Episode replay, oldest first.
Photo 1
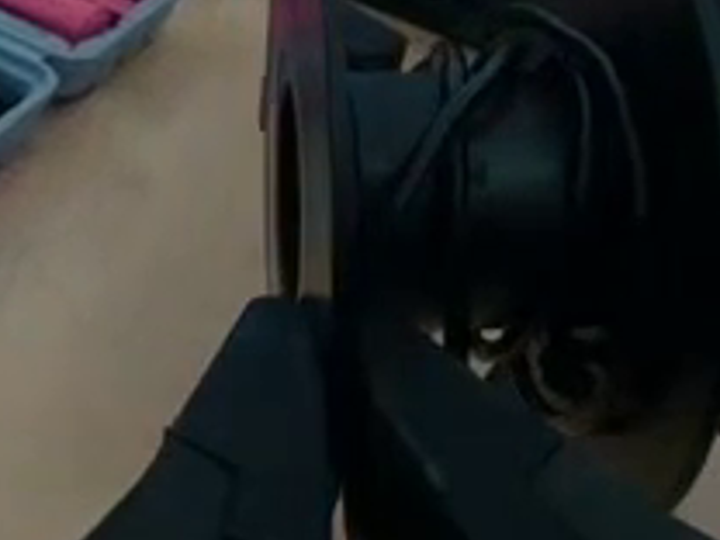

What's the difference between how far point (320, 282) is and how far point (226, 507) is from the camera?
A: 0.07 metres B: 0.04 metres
B: 0.04 metres

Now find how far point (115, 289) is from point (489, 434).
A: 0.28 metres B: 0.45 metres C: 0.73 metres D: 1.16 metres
A: 0.28 metres

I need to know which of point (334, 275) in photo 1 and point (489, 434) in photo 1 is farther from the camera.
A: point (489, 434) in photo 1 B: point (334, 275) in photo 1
B: point (334, 275) in photo 1

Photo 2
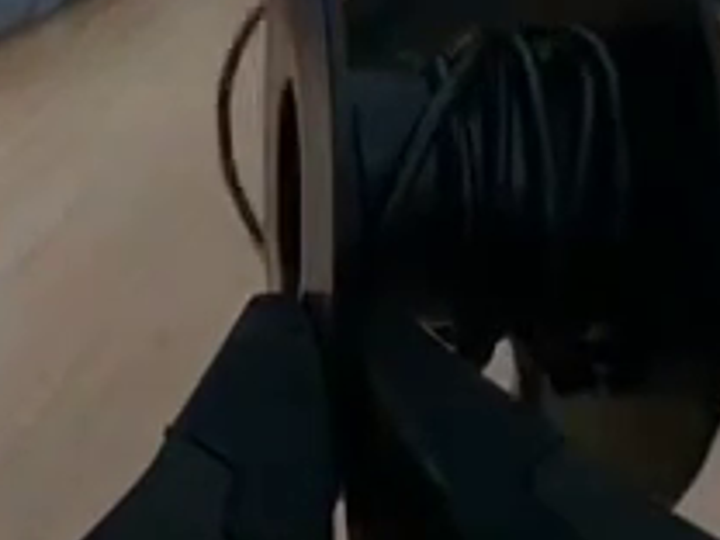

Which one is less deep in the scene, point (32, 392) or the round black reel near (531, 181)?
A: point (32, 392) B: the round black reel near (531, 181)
B: the round black reel near (531, 181)

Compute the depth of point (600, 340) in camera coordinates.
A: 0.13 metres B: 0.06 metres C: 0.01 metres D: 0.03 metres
A: 0.13 metres

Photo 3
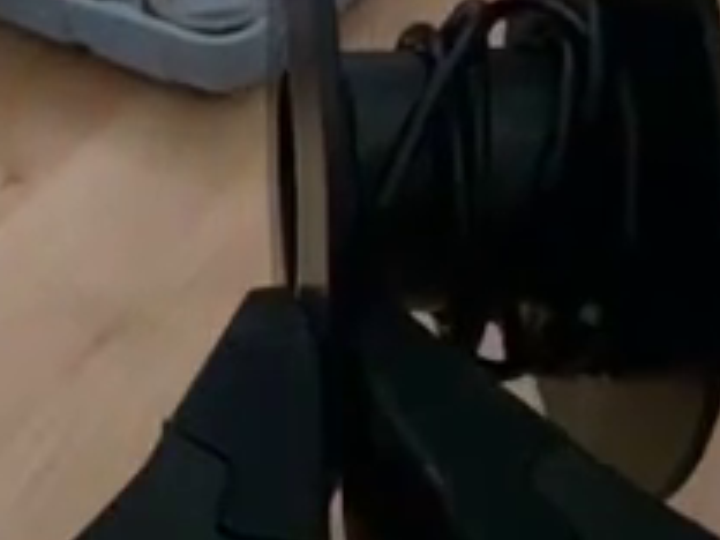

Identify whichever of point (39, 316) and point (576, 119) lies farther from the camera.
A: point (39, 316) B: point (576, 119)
A: point (39, 316)

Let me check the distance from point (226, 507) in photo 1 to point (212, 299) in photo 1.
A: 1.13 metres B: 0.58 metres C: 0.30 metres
C: 0.30 metres

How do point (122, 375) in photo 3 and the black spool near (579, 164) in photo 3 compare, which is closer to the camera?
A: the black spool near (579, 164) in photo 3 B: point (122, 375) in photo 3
A: the black spool near (579, 164) in photo 3

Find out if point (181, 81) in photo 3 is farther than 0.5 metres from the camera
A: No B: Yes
A: No

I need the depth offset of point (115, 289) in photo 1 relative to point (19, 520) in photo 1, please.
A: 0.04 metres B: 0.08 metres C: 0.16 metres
B: 0.08 metres

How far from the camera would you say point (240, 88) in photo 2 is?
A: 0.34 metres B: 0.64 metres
A: 0.34 metres

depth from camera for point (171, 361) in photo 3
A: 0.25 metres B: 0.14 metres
A: 0.25 metres

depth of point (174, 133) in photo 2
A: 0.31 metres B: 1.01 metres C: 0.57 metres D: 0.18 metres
A: 0.31 metres

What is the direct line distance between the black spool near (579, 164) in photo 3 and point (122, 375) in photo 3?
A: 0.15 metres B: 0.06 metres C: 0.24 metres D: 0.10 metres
A: 0.15 metres

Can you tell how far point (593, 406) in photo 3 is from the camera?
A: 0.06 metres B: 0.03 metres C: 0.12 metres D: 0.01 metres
C: 0.12 metres

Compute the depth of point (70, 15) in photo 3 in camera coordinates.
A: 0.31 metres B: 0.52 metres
A: 0.31 metres

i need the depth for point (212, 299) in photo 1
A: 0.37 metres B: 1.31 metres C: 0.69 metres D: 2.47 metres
A: 0.37 metres

